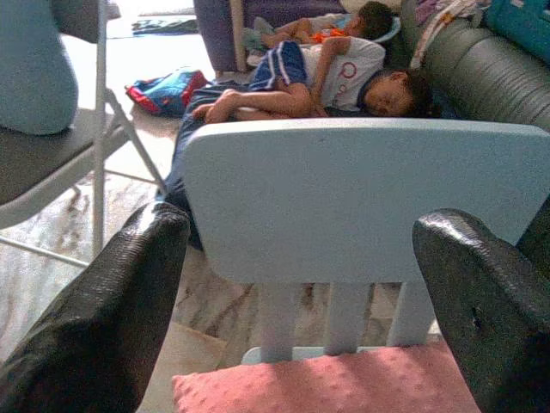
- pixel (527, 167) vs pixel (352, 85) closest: Pixel (527, 167)
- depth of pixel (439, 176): 329 mm
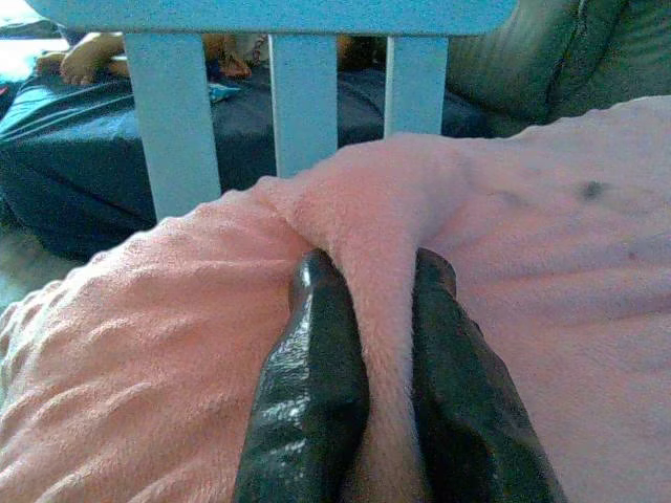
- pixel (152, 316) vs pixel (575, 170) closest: Pixel (152, 316)
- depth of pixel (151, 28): 255 mm
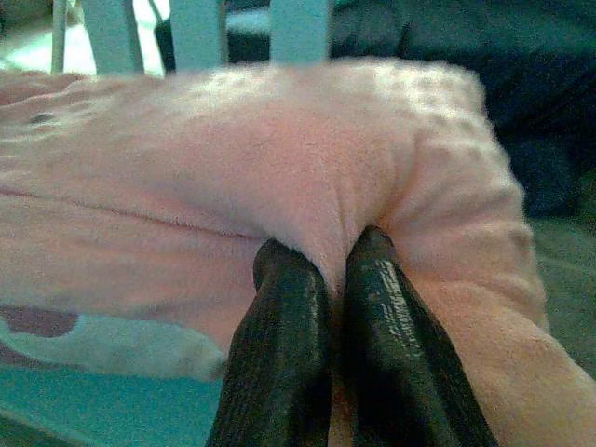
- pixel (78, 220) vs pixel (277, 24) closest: Pixel (78, 220)
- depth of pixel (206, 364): 101 mm
